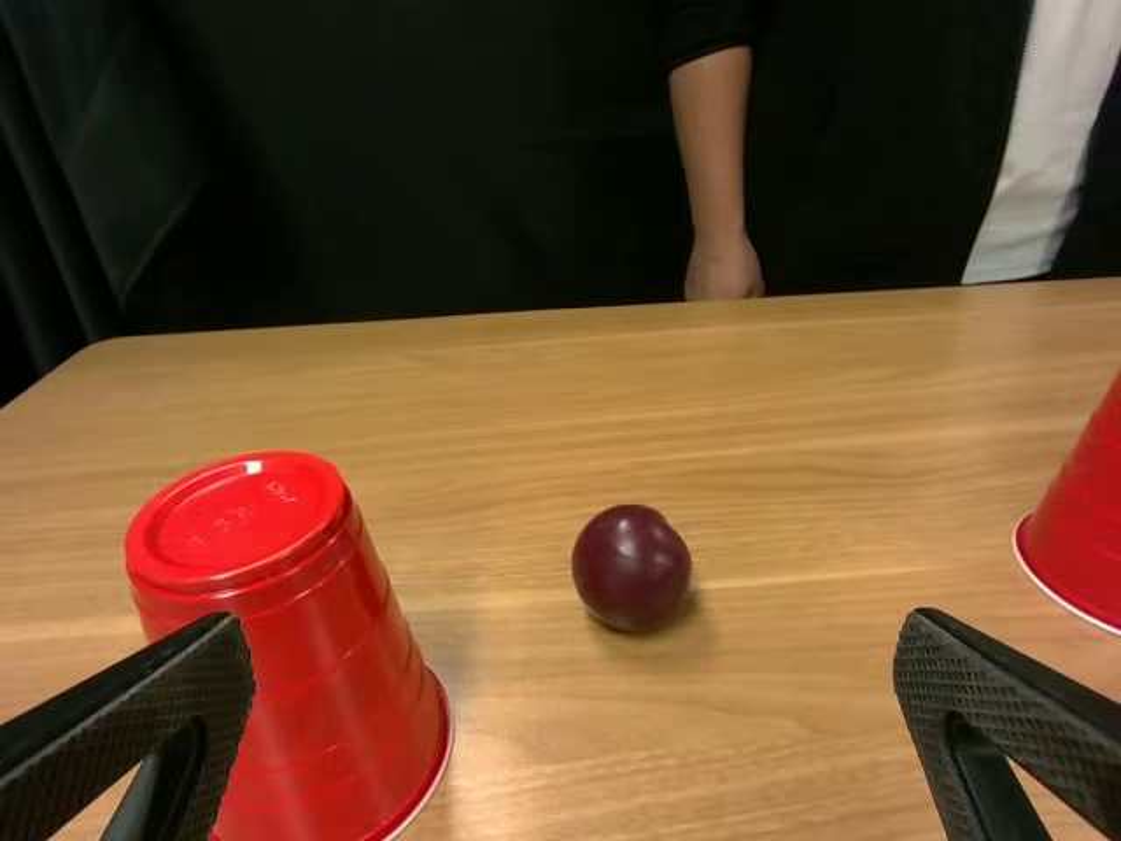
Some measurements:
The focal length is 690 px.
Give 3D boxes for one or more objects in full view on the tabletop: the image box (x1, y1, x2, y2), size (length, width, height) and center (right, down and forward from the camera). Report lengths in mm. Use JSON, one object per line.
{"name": "dark purple ball", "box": [571, 505, 692, 631], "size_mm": [47, 34, 47], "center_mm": [30, 68, 291]}

